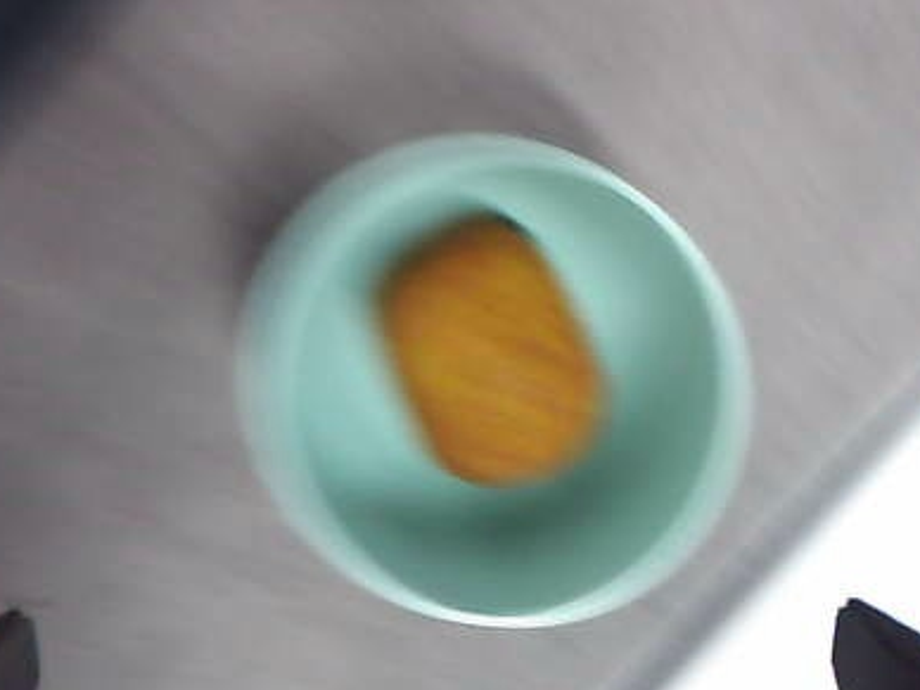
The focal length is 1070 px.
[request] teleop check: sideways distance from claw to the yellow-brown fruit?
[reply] 0.5 inches right.
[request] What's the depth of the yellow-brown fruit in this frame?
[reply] 11.1 inches.
